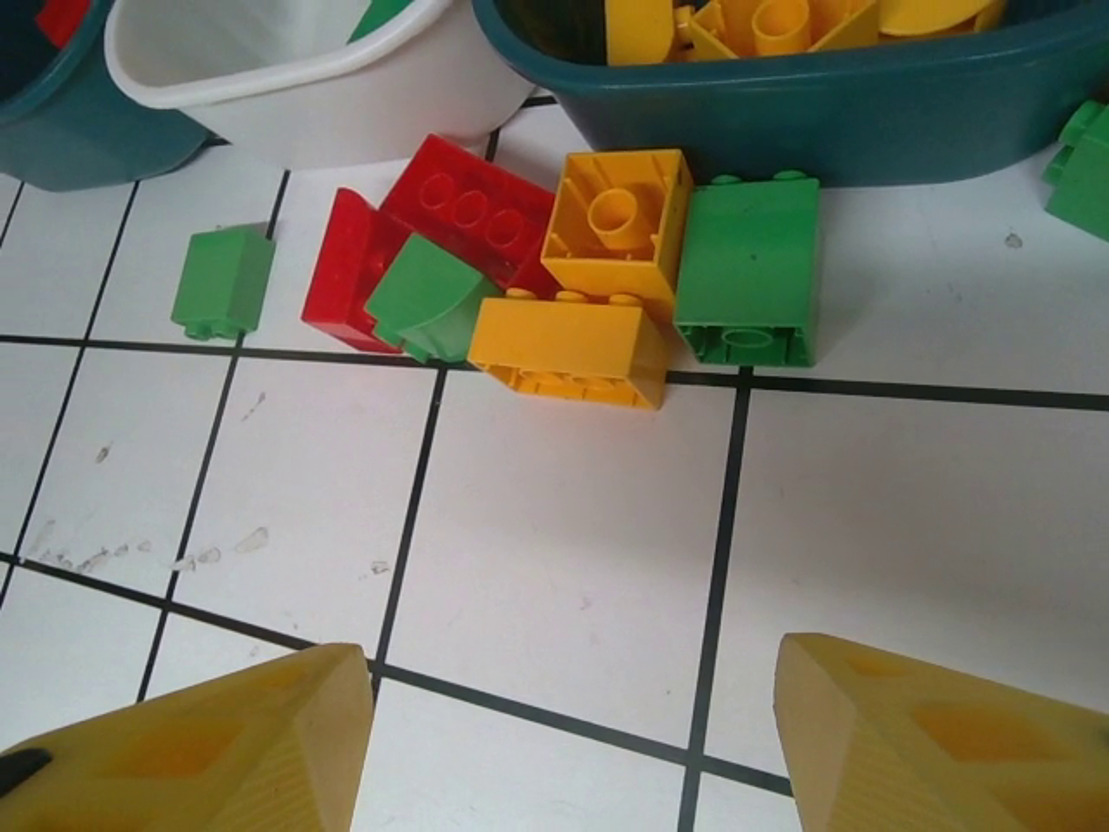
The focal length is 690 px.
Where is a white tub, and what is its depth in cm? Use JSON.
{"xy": [297, 89], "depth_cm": 21.0}
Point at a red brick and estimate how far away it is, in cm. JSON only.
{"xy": [460, 208], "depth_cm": 21.8}
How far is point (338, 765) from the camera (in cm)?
8.2
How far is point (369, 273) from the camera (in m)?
0.217
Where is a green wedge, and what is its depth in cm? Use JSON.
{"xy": [425, 295], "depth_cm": 20.2}
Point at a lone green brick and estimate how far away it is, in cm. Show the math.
Pixel: (227, 279)
Edge pixels: (210, 339), (235, 225)
Span in pixels = sqrt((235 - 210)**2 + (339 - 225)**2) = 117 px
Physical span ~ 4.6 cm
Distance from the camera = focal length * physical span / span in pixels = 690 * 4.6 / 117 = 27.1 cm
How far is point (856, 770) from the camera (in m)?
0.069
